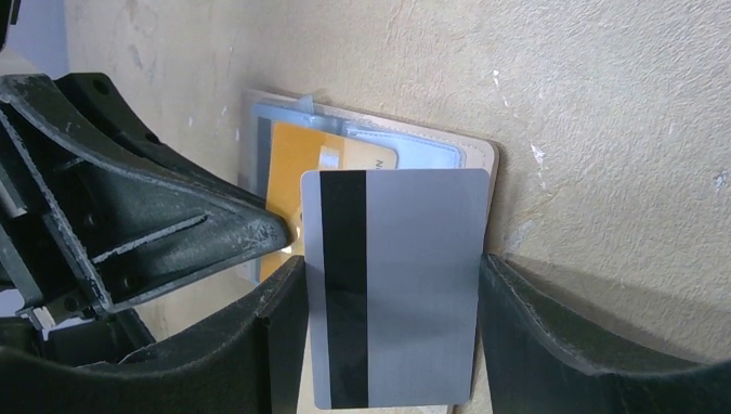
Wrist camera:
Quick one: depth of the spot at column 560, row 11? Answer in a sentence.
The distance from the camera to the spot at column 560, row 11 is 4.8 inches.
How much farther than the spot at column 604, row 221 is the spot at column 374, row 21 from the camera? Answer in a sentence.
The difference in camera distance, the spot at column 374, row 21 minus the spot at column 604, row 221, is 2.4 inches.
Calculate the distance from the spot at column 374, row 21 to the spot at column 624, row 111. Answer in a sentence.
The spot at column 624, row 111 lies at a distance from the spot at column 374, row 21 of about 4.0 inches.
